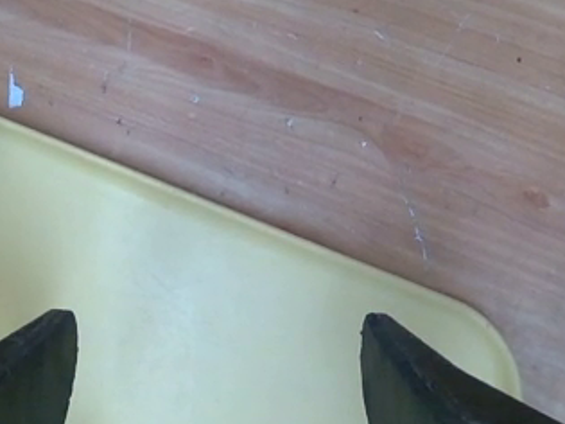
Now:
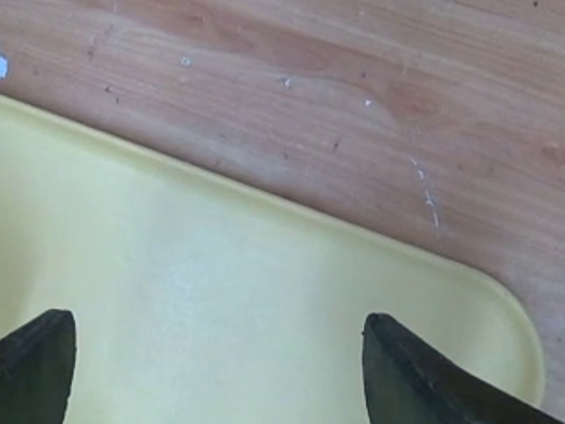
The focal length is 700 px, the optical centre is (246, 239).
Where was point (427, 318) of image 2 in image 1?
hidden
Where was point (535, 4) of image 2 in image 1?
[518, 60]
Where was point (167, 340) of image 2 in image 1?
[170, 359]
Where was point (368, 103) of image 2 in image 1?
[364, 144]
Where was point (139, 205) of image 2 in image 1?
[146, 232]
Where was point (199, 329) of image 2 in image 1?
[201, 350]
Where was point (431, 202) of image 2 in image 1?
[420, 237]
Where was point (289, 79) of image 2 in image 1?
[291, 120]
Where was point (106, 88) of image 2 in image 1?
[118, 121]
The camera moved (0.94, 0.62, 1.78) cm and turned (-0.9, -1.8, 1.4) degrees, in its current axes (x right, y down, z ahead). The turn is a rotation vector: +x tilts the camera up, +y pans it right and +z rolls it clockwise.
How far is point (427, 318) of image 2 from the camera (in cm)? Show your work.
Match in image 1: hidden, so can't triangulate
Depth by eye ≈ 23.4 cm
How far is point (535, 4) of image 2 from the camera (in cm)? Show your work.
Match in image 1: (518, 60)
Lens distortion: small
With the camera's turn undone = (518, 60) rotated by (0.9, 1.8, -1.4) degrees = (540, 39)
Disparity in y = 39 − 4 = 35 px
Pixels from centre = 39 − 239 = -200 px
Depth = (focal length × move down − pixels from centre × move ahead) / disparity = (700 × 0.62 − (-200) × 1.78) / 35 = (434 − (-356)) / 35 = 790 / 35 = 22.6 cm
